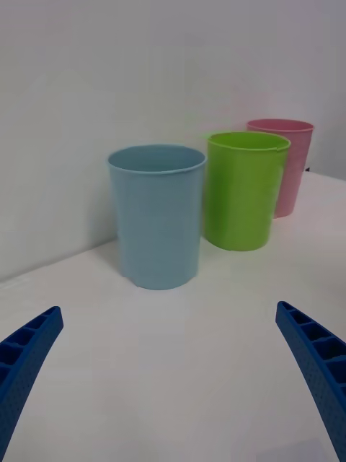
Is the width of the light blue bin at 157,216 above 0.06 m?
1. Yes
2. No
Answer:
1.
